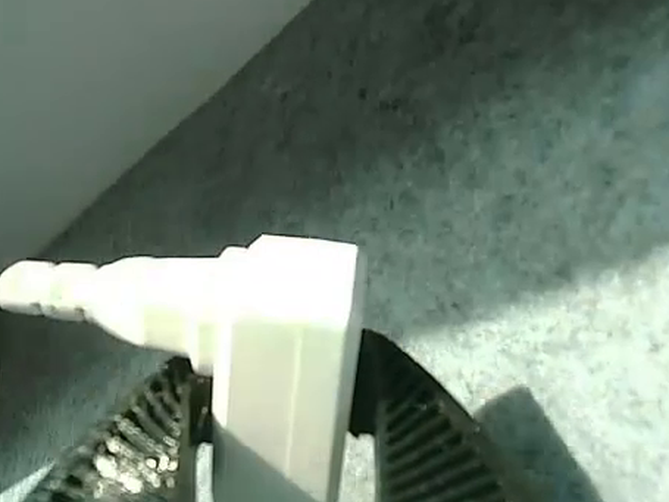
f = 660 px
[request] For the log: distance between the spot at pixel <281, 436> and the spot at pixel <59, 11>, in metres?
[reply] Best guess: 0.204 m.
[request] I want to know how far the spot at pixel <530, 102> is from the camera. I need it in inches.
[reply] Close to 5.6 in.
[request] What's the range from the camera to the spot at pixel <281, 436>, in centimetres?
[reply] It's about 10.9 cm away.
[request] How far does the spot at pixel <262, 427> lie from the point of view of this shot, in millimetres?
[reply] The spot at pixel <262, 427> sits about 109 mm away.
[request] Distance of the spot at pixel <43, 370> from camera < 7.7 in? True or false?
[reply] false
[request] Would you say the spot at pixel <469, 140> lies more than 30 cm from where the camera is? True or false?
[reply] false
